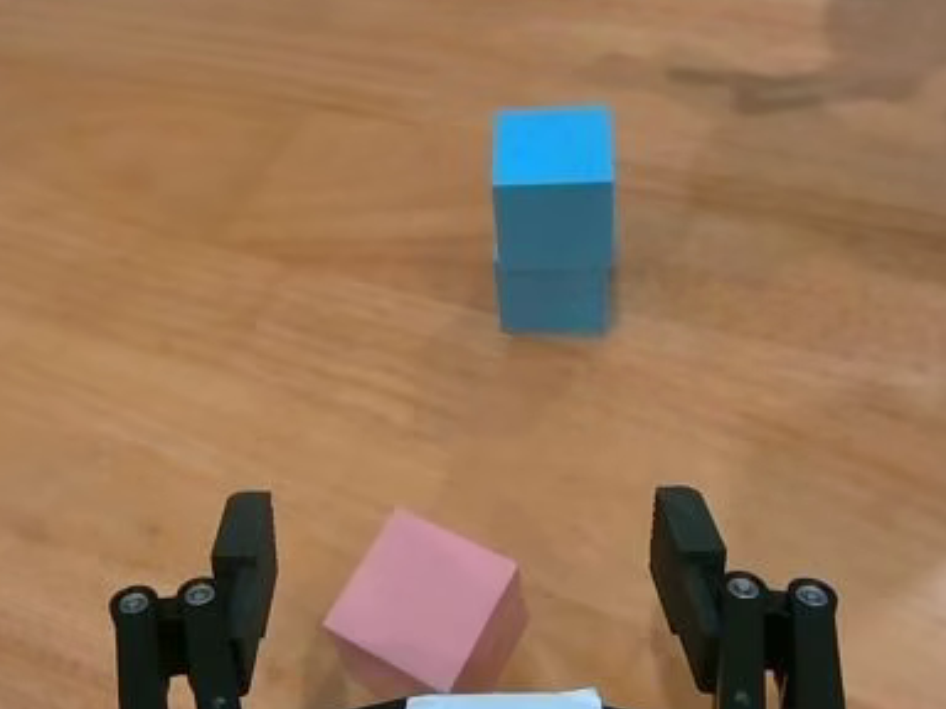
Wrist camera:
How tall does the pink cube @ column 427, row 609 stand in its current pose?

I'd say 0.031 metres.

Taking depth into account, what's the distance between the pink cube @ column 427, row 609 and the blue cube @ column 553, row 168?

I get 0.106 metres.

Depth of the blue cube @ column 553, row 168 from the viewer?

I'd say 0.237 metres.

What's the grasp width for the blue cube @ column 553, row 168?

Close to 0.029 metres.

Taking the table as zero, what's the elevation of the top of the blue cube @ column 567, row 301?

It reaches 0.025 metres.

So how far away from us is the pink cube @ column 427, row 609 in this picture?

Maybe 0.196 metres.

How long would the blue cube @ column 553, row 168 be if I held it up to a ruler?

Approximately 0.041 metres.

